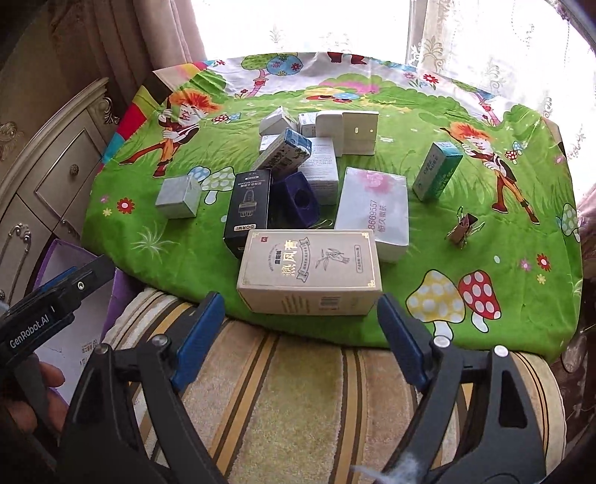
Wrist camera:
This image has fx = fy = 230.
Query: I need the actual distance from the black box @ 248,209 to the beige box @ 309,272, not the on-screen one. A rough figure will do.
Result: 0.09 m.
Query: I need to know which of the black box @ 248,209 and the beige box @ 309,272 is farther from the camera.
Result: The black box.
Query: Depth reading at the striped cushion @ 298,391? A rough figure will do.
Result: 0.12 m.
Query: Tell me the distance from the viewpoint to the point at 401,99. A rough figure will do.
Result: 0.41 m.
Query: Judging by depth only, is the point at 370,312 nearer to the viewer than the point at 237,406? Write 1 for yes and 0 for no.
Result: 0
Query: how far behind the point at 295,341, depth-wise, is the point at 291,97? A rough figure will do.
Result: 0.26 m.
Query: How far is the point at 272,359 from where the picture was taken? A rough figure will do.
Result: 0.15 m.
